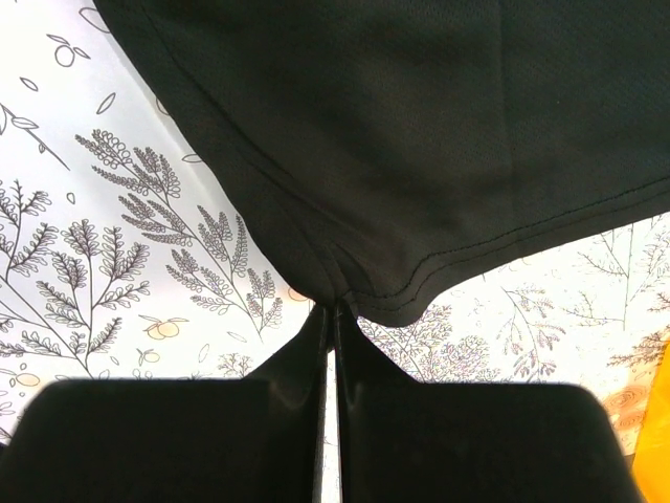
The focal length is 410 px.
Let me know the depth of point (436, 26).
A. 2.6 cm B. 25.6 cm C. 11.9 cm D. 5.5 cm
C. 11.9 cm

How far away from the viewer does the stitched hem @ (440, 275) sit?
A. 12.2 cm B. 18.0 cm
B. 18.0 cm

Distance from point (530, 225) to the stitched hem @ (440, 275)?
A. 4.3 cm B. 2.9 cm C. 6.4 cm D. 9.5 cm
A. 4.3 cm

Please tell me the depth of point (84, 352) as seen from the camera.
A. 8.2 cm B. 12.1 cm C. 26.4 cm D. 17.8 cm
D. 17.8 cm

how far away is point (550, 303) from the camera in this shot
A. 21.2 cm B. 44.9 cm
A. 21.2 cm

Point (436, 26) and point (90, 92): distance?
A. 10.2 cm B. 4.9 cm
A. 10.2 cm

